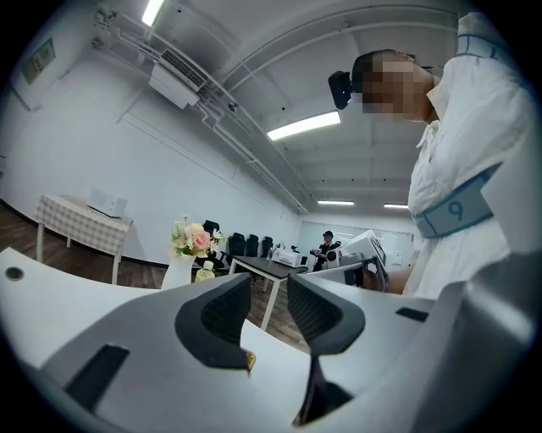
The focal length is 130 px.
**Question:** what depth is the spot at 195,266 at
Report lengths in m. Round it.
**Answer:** 2.24m, roughly.

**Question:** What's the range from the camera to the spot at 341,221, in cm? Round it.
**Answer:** Somewhere near 487cm.

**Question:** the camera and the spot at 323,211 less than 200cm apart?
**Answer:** nope

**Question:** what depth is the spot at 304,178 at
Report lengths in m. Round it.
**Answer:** Approximately 4.85m.

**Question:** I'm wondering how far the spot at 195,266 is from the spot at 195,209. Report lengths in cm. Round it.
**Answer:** That's roughly 116cm.

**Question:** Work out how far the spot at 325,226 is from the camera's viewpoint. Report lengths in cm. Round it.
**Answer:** About 520cm.

